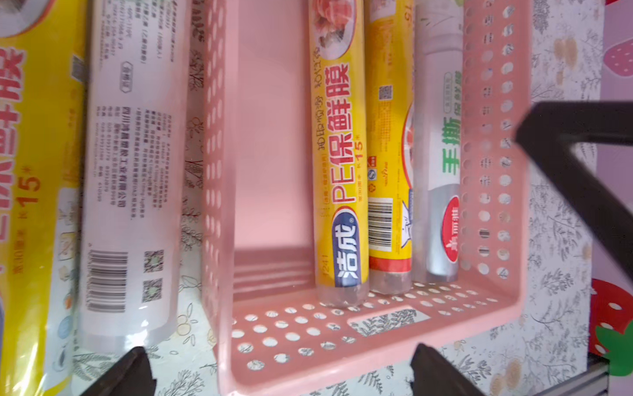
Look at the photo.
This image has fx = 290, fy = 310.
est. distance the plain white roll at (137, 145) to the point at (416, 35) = 25.1cm
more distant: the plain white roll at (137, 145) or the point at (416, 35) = the point at (416, 35)
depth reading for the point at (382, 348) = 17.8cm
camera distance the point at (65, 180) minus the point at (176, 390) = -6.1cm
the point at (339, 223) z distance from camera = 21.3cm
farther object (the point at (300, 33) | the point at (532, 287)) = the point at (532, 287)
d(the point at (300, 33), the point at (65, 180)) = 18.6cm
